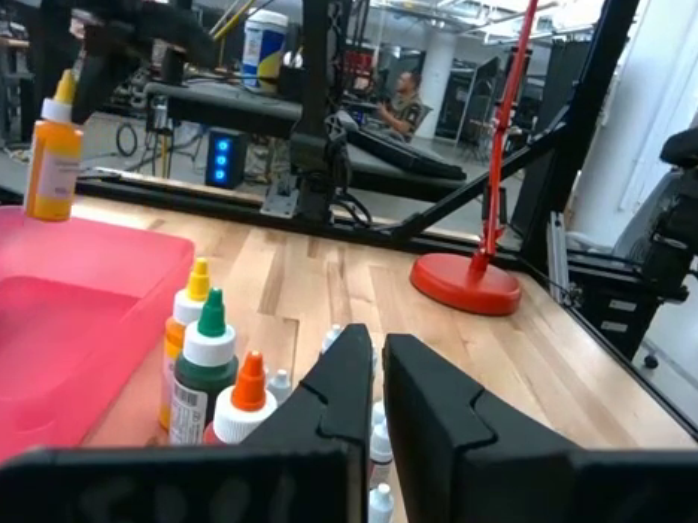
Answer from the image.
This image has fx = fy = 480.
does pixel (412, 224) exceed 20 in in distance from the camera yep
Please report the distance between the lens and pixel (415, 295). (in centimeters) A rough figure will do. 61
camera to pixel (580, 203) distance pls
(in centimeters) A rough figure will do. 378
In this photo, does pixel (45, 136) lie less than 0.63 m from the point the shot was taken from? yep
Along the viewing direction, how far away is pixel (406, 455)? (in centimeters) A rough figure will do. 8
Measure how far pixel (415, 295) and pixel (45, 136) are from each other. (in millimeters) 427
